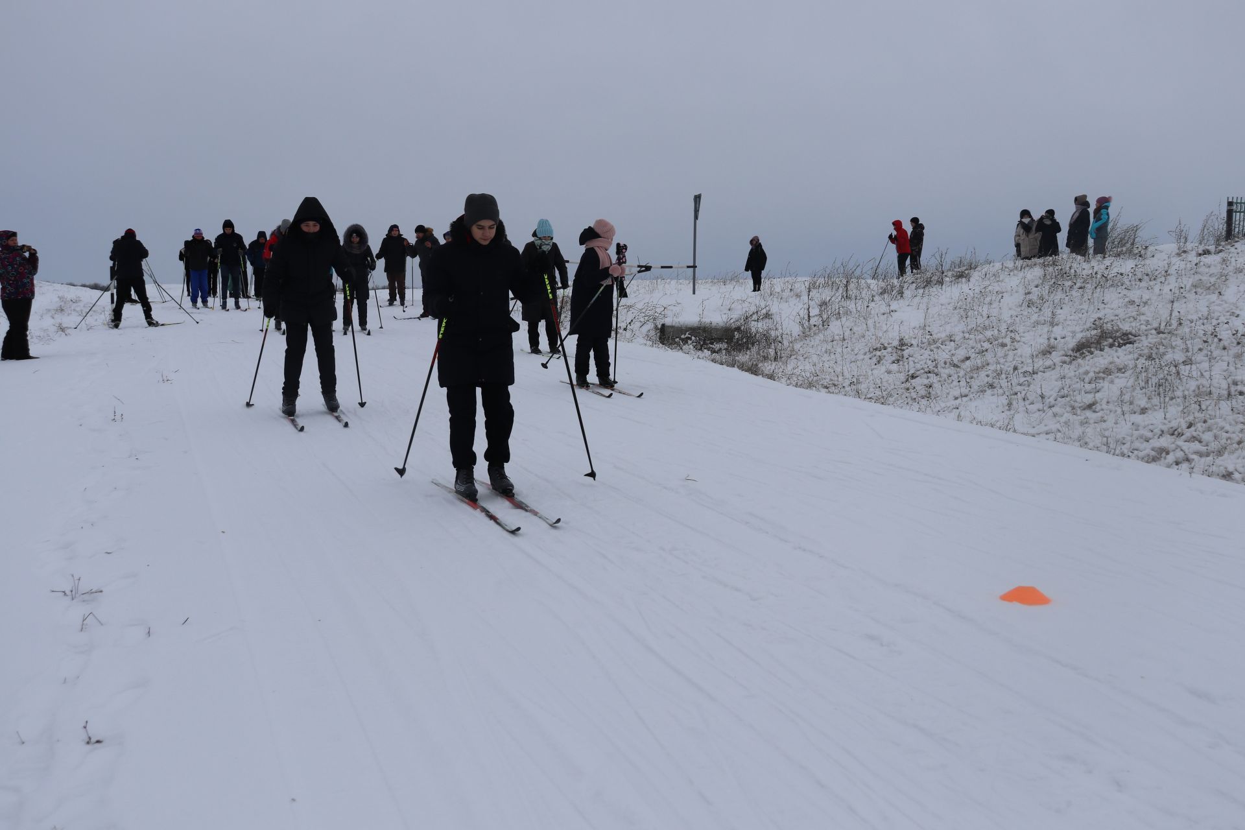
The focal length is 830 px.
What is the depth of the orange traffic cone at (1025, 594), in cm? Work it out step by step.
Endpoints: (999, 598), (1050, 598)
Actual span ≈ 25.5 cm
Apparent span = 1050 - 999 = 51 px
Depth = focal length × actual span / apparent span = 830 × 25.5 / 51 = 415.0 cm
